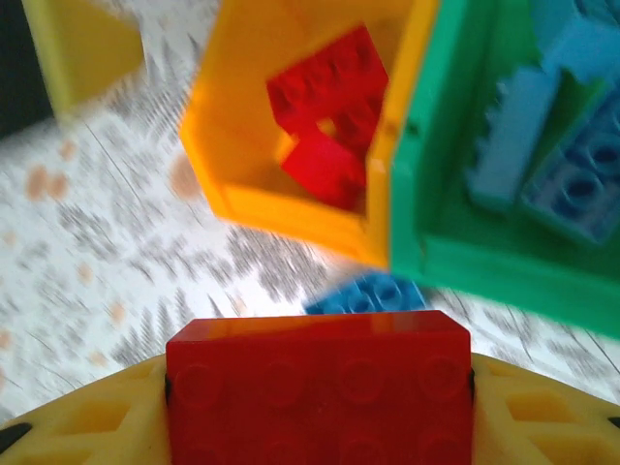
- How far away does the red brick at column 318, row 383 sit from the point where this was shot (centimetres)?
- 7.4cm.
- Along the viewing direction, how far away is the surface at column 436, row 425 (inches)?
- 2.5in.
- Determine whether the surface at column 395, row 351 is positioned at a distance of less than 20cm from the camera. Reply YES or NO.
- YES.
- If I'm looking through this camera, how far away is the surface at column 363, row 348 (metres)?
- 0.074m.
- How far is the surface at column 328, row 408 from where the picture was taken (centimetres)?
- 7.3cm.
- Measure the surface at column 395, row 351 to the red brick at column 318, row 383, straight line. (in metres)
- 0.016m.
